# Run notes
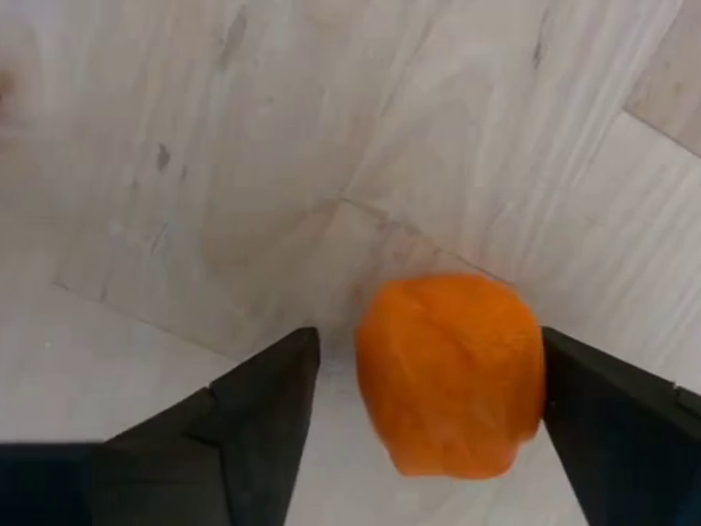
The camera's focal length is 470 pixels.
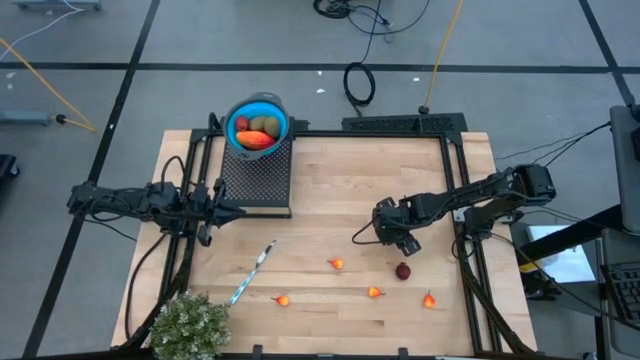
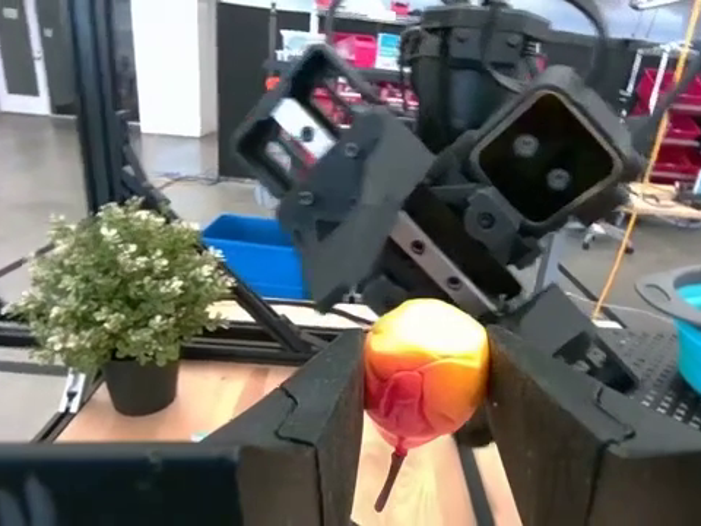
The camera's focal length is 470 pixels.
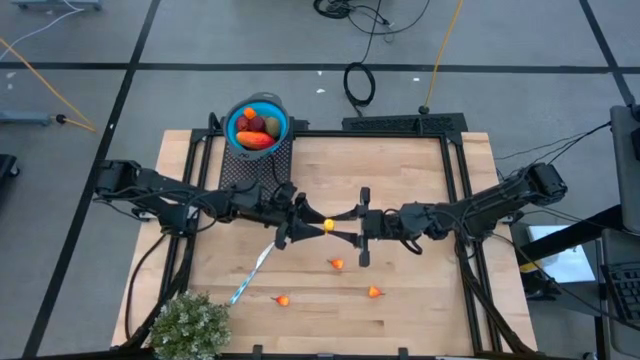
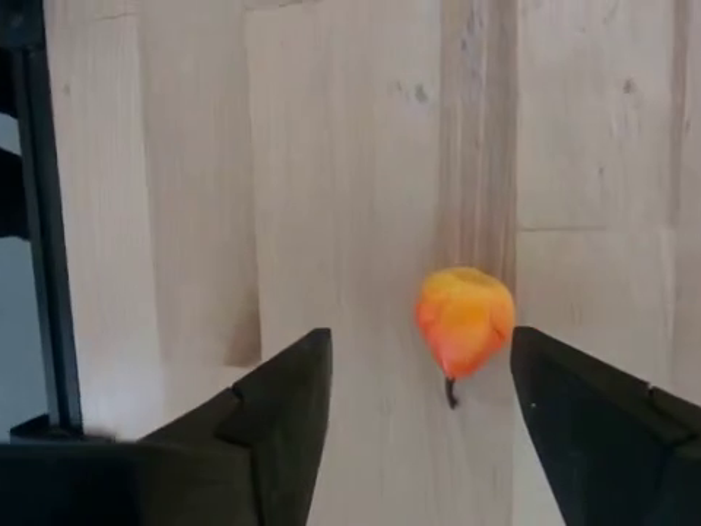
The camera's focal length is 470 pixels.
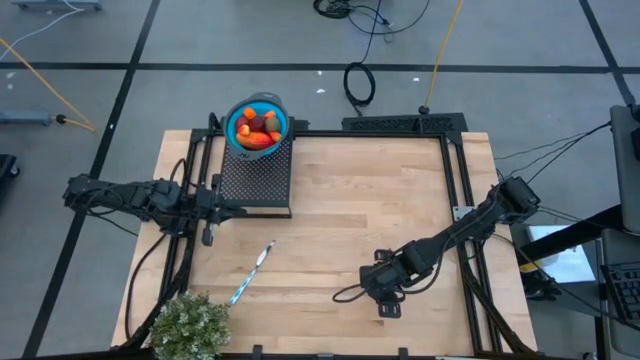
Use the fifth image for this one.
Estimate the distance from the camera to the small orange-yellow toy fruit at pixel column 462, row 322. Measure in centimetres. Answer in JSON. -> {"value_cm": 14.0}
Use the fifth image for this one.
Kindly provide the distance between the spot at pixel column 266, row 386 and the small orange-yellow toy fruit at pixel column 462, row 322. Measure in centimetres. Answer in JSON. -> {"value_cm": 8.0}
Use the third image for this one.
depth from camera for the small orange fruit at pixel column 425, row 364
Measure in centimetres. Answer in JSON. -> {"value_cm": 9.4}
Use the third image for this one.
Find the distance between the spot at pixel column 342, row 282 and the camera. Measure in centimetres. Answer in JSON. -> {"value_cm": 11.8}
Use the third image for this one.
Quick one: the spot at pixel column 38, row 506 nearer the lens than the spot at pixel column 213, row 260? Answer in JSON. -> {"value": true}
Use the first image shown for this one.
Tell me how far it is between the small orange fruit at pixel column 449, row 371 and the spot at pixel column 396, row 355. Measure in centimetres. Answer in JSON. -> {"value_cm": 1.0}
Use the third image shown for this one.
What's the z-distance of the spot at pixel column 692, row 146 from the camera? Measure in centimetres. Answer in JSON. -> {"value_cm": 427.7}
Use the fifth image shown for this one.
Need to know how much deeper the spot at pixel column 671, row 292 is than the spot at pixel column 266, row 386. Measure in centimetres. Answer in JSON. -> {"value_cm": 6.6}
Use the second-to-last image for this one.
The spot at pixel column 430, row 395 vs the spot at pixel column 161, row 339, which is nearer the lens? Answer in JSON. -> {"value": "spot at pixel column 430, row 395"}
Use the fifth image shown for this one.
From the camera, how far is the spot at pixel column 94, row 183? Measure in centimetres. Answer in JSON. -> {"value_cm": 20.5}
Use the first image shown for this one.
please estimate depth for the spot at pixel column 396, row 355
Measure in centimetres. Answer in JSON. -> {"value_cm": 8.7}
